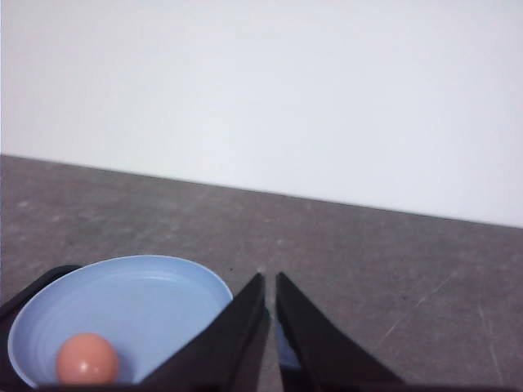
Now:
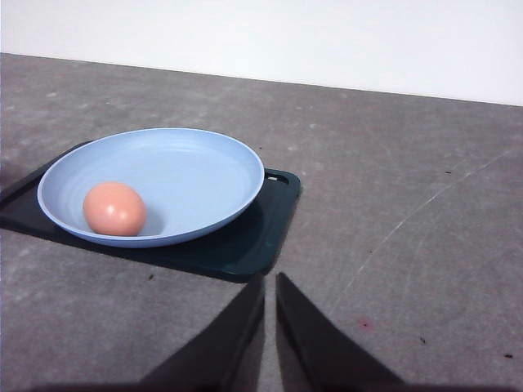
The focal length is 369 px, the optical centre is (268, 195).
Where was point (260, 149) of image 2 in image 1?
[231, 270]
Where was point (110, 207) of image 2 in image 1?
[84, 365]
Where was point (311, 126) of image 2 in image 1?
[279, 242]
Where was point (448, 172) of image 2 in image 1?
[403, 298]
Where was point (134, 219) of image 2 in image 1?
[106, 376]
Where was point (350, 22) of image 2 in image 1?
[313, 144]
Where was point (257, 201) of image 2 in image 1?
hidden
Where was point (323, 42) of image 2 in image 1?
[288, 159]
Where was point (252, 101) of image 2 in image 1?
[223, 213]
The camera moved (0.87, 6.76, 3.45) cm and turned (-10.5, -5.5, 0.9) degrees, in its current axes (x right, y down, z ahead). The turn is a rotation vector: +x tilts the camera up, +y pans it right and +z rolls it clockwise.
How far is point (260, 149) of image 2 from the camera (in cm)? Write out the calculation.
In image 1: (231, 270)
Lens distortion: small
Without the rotation = (231, 270) rotated by (10.5, 5.5, -0.9) degrees = (268, 201)
Parallax in y = 201 − 149 = 52 px
Pixels from centre = 201 − 195 = 6 px
Depth = (focal length × move down − pixels from centre × move ahead) / parallax = (369 × 6.76 − 6 × 3.45) / 52 = (2494.44 − 20.7) / 52 = 2473.74 / 52 = 47.6 cm
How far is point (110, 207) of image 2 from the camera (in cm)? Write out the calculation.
In image 1: (84, 365)
Lens distortion: small
Without the rotation = (84, 365) rotated by (10.5, 5.5, -0.9) degrees = (138, 286)
Parallax in y = 286 − 207 = 79 px
Pixels from centre = 286 − 195 = 91 px
Depth = (focal length × move down − pixels from centre × move ahead) / parallax = (369 × 6.76 − 91 × 3.45) / 79 = (2494.44 − 313.95) / 79 = 2180.49 / 79 = 27.6 cm
